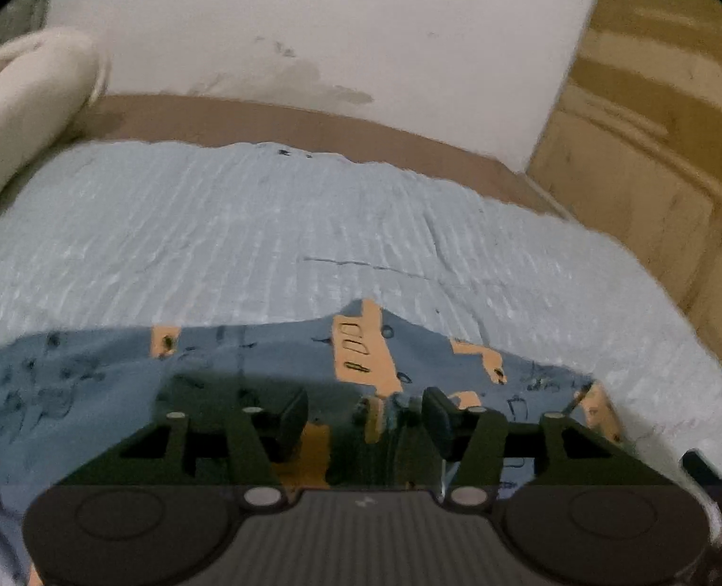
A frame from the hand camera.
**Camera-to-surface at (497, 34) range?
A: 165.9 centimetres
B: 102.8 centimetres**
B: 102.8 centimetres

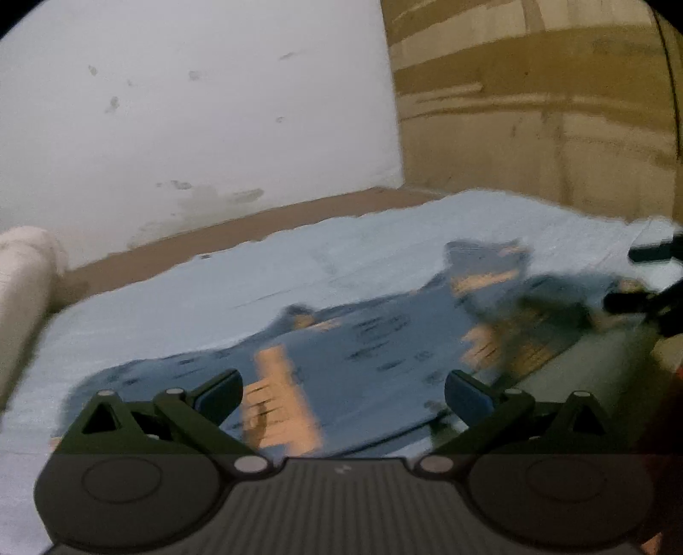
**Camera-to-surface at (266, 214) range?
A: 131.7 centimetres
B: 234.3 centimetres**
A: 131.7 centimetres

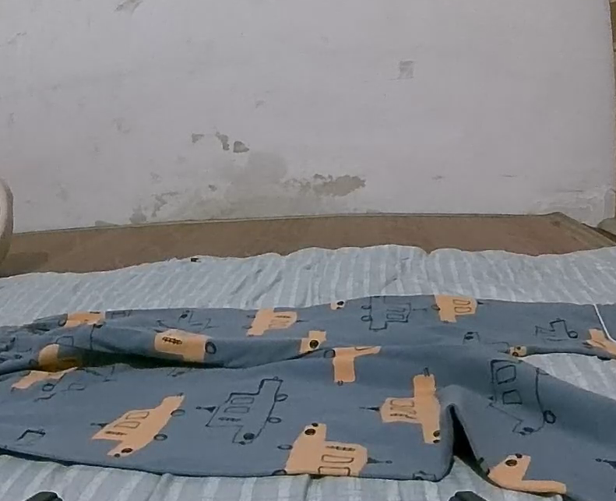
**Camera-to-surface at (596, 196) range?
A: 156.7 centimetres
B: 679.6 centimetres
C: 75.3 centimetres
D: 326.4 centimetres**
A: 156.7 centimetres

